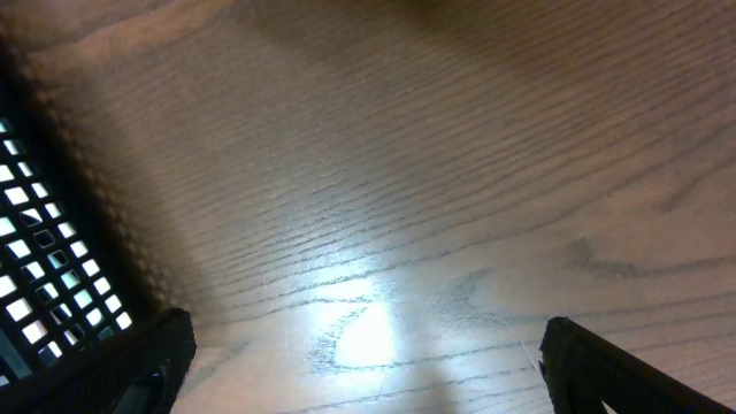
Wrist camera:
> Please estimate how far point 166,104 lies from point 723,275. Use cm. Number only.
33.0
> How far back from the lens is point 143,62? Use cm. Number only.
20.0
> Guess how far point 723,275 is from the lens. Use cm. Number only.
21.2
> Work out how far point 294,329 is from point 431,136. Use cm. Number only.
14.8
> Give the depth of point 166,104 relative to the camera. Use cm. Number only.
20.6
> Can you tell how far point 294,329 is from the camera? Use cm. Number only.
24.1
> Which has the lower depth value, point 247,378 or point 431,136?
point 431,136
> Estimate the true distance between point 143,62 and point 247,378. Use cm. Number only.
20.7
